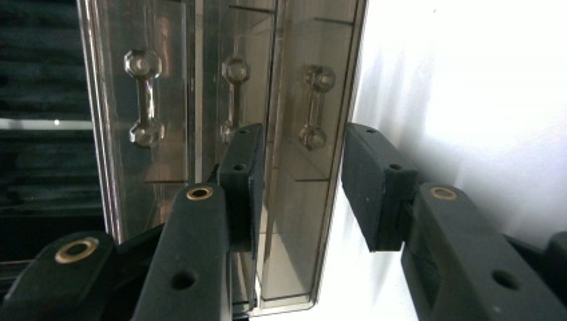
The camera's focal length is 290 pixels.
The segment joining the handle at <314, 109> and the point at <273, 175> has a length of 1.4 inches.
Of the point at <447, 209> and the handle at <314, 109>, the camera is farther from the handle at <314, 109>.
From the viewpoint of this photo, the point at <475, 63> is 3.0 inches away.
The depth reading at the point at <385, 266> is 4.6 inches.
